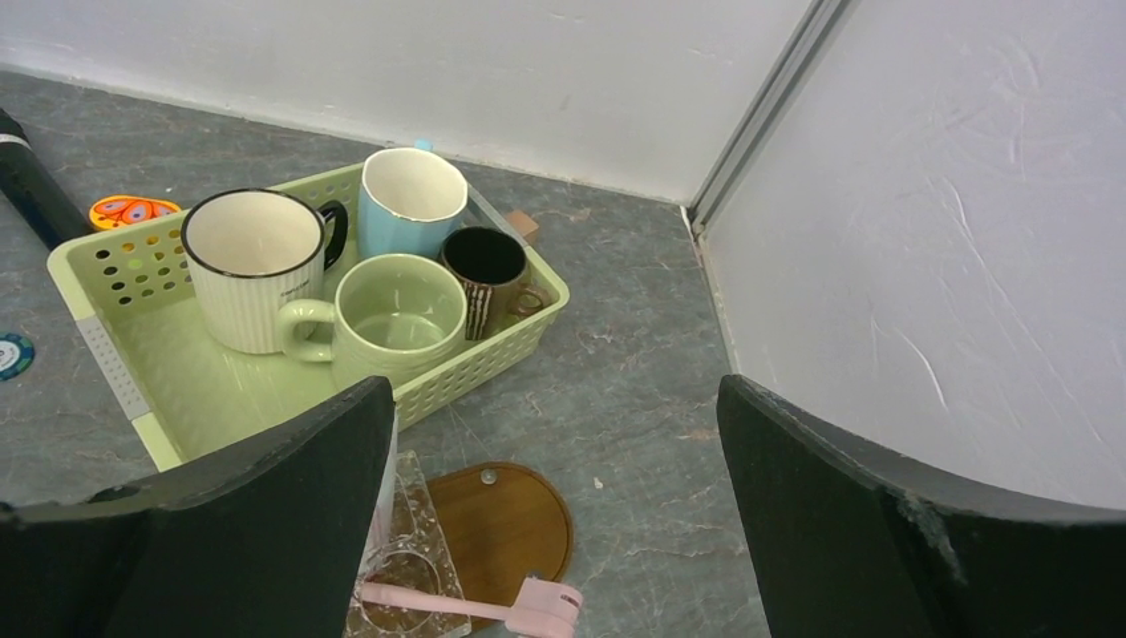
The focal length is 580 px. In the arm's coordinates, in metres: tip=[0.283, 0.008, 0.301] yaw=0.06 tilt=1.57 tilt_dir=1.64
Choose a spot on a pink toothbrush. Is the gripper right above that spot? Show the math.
Pink toothbrush: at (458, 606)
Going straight down, the gripper lands at: (458, 579)
Error right in the image: about 0.000 m
Error up in the image: about -0.017 m
Image right, in the arm's axes = (cos(yaw), sin(yaw)) = (cos(0.06), sin(0.06)) = (0.998, 0.060)
Image up, in the arm's axes = (-sin(yaw), cos(yaw)) = (-0.060, 0.998)
Move = error right * image right + error up * image up = 0.000 * (0.998, 0.060) + (-0.017) * (-0.060, 0.998) = (0.001, -0.017) m
Target = tip + move = (0.283, 0.008) + (0.001, -0.017) = (0.284, -0.009) m
Length of the move = sqrt(0.001^2 + (-0.017)^2) = 0.017 m
Lined up (within 0.02 m)? 0.017 < 0.02, so yes
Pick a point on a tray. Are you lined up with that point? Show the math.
Tray: at (513, 519)
Going straight down, the gripper lands at: (458, 579)
Error right in the image: about 0.042 m
Error up in the image: about 0.064 m
Image right, in the arm's axes = (cos(yaw), sin(yaw)) = (cos(0.06), sin(0.06)) = (0.998, 0.060)
Image up, in the arm's axes = (-sin(yaw), cos(yaw)) = (-0.060, 0.998)
Move = error right * image right + error up * image up = 0.042 * (0.998, 0.060) + 0.064 * (-0.060, 0.998) = (0.038, 0.066) m
Target = tip + move = (0.283, 0.008) + (0.038, 0.066) = (0.321, 0.074) m
Length of the move = sqrt(0.038^2 + 0.066^2) = 0.076 m
Lined up (within 0.02 m)? 0.076 >= 0.02, so no
